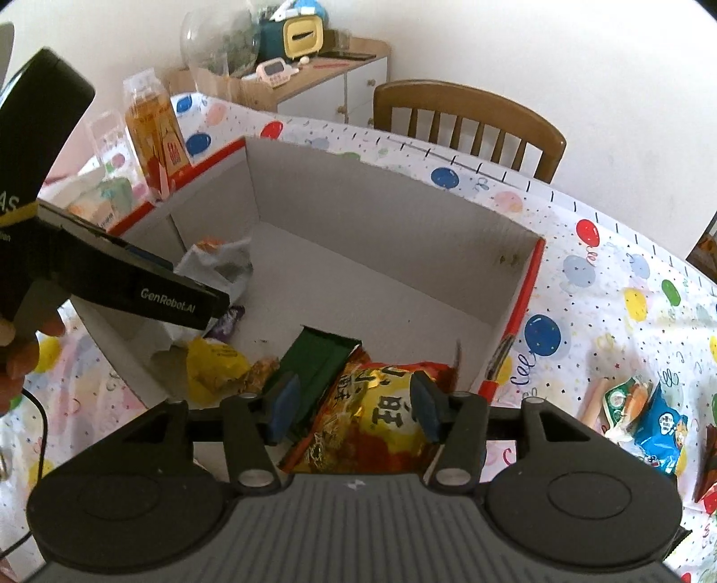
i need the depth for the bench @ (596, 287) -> The bench @ (596, 287) has a depth from the camera of 0.299 metres.
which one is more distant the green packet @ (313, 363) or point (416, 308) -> Comparing point (416, 308) and the green packet @ (313, 363), the more distant object is point (416, 308).
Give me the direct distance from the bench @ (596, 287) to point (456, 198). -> Measured in 3D, the distance from the bench @ (596, 287) to point (456, 198) is 0.221 metres.
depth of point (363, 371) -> Point (363, 371) has a depth from the camera of 0.196 metres.
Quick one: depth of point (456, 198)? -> The distance from the camera to point (456, 198) is 0.212 metres.
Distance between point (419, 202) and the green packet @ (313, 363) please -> Point (419, 202) and the green packet @ (313, 363) sit about 0.139 metres from each other.
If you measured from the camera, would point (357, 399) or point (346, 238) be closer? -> Of point (357, 399) and point (346, 238), nearest the camera position is point (357, 399).
